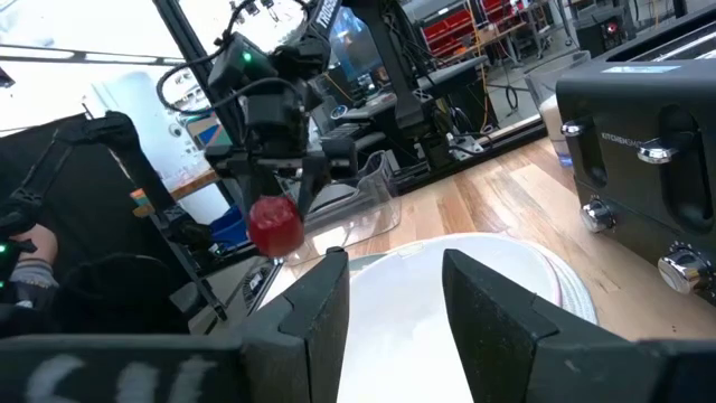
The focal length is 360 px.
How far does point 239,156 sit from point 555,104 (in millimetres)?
443

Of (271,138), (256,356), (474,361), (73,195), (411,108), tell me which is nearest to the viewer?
(256,356)

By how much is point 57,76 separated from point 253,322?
461.8 cm

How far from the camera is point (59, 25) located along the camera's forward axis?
3477 millimetres

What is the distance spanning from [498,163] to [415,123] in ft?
0.619

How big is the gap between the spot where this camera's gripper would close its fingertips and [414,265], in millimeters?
233

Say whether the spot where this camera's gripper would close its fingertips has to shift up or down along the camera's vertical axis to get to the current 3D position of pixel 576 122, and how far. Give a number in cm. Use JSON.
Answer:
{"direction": "up", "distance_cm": 9.2}

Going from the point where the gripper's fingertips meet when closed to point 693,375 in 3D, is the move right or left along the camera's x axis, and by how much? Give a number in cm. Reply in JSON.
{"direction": "right", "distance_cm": 2.1}

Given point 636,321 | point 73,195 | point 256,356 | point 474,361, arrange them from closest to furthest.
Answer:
point 256,356 → point 474,361 → point 636,321 → point 73,195

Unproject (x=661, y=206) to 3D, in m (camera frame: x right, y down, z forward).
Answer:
(0.211, 0.002, 0.252)

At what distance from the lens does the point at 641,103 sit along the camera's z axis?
234mm

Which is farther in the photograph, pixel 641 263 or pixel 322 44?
pixel 322 44

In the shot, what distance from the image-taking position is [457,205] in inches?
24.65

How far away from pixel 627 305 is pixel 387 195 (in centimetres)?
42.8

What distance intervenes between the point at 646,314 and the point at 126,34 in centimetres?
488.6

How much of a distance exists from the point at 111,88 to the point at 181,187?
201.3cm

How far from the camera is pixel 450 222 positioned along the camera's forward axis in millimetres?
576

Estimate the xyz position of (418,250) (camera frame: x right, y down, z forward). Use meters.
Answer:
(0.052, 0.043, 0.336)

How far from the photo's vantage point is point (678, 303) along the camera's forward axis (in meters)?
0.273

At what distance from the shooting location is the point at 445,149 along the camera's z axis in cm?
75.9

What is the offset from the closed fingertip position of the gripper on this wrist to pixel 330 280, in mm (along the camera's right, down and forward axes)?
(-18, -1, -28)

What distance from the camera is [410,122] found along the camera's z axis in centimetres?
71.3

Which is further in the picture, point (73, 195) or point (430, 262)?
point (73, 195)

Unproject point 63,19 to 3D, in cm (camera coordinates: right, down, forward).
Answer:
(-292.2, -179.9, 349.1)

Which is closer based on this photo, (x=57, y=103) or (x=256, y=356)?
(x=256, y=356)

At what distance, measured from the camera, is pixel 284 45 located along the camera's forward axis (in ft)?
1.556

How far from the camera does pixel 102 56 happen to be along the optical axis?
12.079ft
